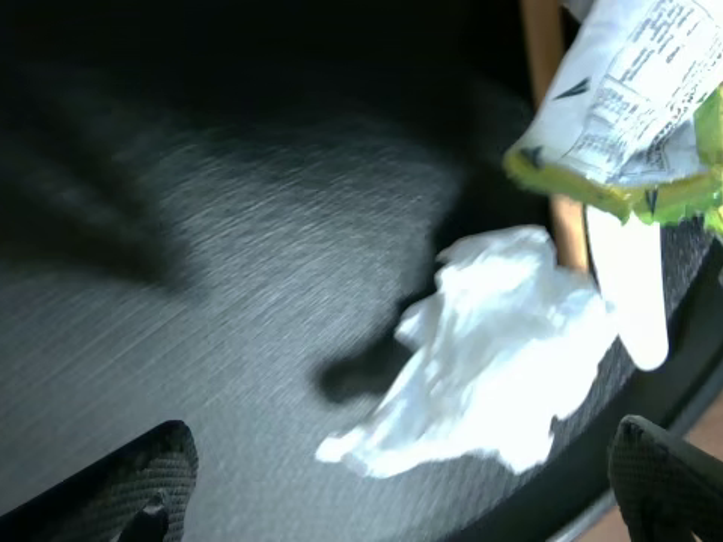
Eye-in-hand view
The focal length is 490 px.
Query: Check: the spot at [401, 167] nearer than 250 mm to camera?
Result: Yes
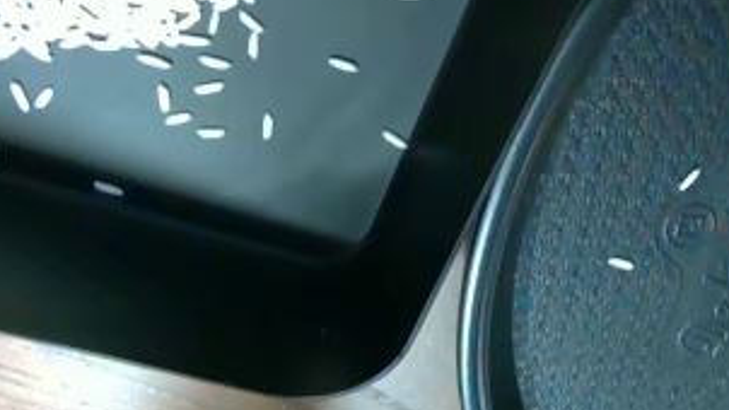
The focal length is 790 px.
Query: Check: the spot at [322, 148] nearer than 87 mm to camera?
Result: No
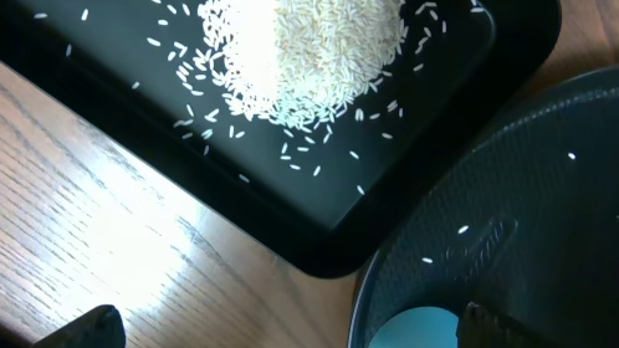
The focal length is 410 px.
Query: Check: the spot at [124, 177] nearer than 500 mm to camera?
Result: Yes
